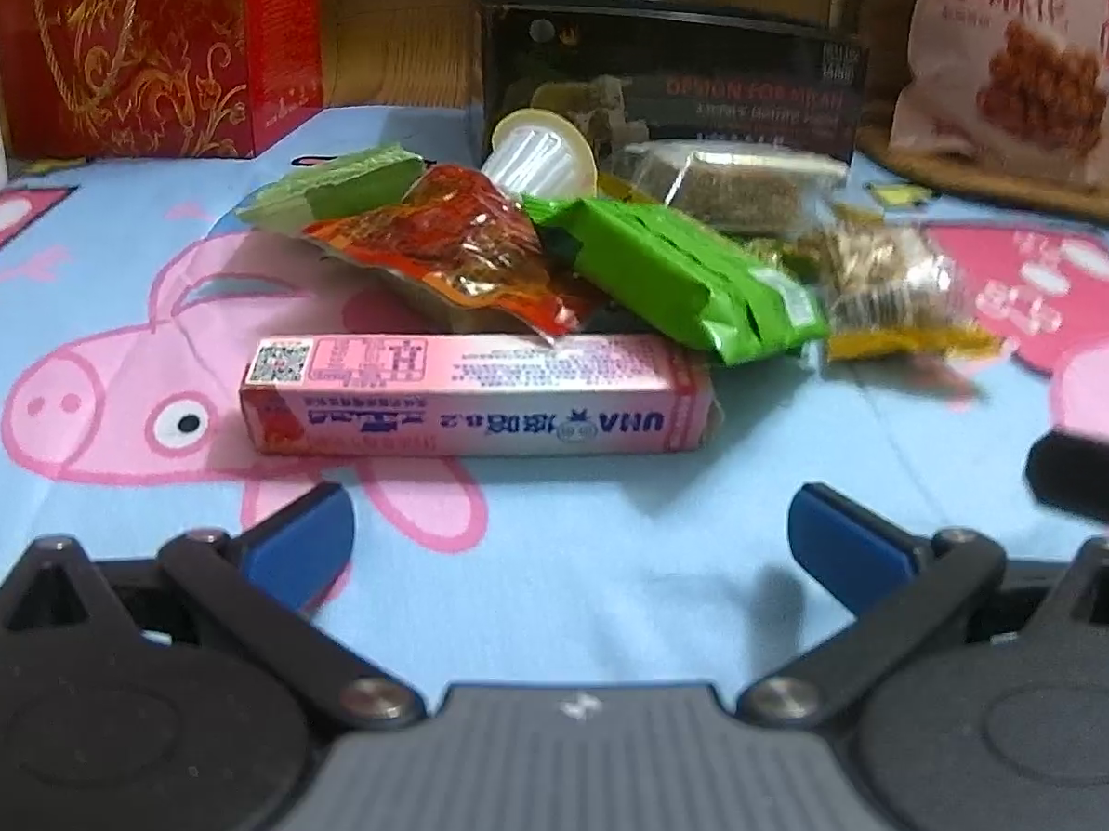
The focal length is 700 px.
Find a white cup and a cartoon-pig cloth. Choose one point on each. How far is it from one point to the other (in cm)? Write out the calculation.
White cup: at (541, 148), depth ~ 26.2 cm
Cartoon-pig cloth: at (99, 287), depth ~ 21.9 cm
Difference across the image ~ 17.7 cm
Depth difference = 26.2 - 21.9 = 4.3 cm
Total distance = sqrt(difference across the image**2 + depth difference**2) = sqrt(17.7**2 + 4.3**2) = 18.2 cm
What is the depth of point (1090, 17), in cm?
35.1
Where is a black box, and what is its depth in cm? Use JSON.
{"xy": [671, 78], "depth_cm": 29.2}
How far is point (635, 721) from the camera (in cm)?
5.7
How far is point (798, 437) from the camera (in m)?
0.19
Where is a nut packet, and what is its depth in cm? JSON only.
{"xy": [890, 278], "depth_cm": 21.2}
